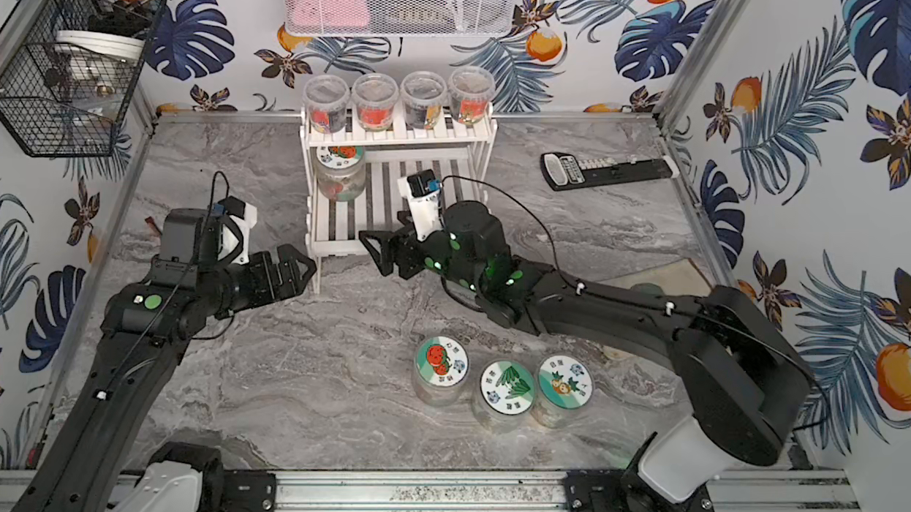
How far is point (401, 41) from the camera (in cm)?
113.5
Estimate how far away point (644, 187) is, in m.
1.124
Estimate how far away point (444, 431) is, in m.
0.826
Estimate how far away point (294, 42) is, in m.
1.146
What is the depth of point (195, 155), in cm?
117.6
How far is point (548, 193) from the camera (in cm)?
111.1
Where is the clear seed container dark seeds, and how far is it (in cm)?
(425, 93), 80.1 cm
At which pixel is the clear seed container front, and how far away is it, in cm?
(375, 96), 79.5 cm
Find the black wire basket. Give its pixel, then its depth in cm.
(57, 82), 94.4 cm
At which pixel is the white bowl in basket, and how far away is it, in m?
(112, 45), 0.813 m
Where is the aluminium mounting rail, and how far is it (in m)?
(319, 507), 0.772 m
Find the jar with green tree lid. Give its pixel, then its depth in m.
(503, 401), 0.772 m
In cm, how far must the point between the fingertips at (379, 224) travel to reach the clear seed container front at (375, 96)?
19.6
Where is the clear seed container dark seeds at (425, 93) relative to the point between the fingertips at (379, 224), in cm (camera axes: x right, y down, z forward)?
6.8, -19.7, -4.1
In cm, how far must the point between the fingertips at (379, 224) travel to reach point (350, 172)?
10.1
